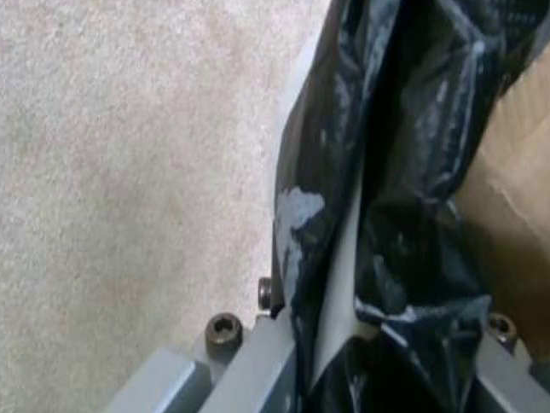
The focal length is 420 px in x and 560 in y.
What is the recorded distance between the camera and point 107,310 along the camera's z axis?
16.73 inches

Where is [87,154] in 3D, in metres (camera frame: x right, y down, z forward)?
(-0.184, -0.039, 0.418)

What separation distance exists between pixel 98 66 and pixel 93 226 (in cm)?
12.1

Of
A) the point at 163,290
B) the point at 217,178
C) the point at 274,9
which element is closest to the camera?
the point at 163,290

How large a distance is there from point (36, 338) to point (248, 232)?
0.267m

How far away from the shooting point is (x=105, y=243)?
42.9 centimetres

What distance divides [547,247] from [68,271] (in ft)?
1.309

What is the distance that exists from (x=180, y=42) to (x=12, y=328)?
0.284 m

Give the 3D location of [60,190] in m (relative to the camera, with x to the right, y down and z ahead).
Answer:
(-0.201, -0.011, 0.400)

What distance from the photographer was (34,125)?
387mm

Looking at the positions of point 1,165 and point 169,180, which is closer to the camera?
point 1,165

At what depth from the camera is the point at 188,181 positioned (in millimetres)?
499

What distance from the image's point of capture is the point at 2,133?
37.0 centimetres

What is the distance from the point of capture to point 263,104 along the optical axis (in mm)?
589

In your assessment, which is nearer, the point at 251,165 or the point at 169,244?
the point at 169,244

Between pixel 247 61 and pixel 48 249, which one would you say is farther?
pixel 247 61

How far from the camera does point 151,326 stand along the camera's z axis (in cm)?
45.5

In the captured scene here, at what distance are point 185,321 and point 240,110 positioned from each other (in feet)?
0.705

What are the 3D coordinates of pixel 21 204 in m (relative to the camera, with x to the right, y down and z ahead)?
(-0.224, -0.002, 0.378)

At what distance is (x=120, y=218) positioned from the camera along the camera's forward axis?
440 mm

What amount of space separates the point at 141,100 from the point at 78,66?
0.066 m

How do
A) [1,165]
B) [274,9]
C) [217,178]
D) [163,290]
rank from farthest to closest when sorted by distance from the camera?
[274,9]
[217,178]
[163,290]
[1,165]

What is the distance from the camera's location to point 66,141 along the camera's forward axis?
0.405m
